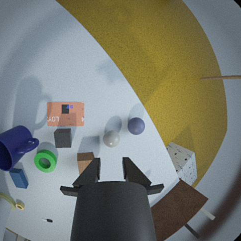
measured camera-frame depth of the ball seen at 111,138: 22 centimetres
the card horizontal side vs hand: left
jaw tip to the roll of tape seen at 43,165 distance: 19 centimetres
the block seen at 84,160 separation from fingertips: 10 centimetres
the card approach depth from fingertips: 11 centimetres
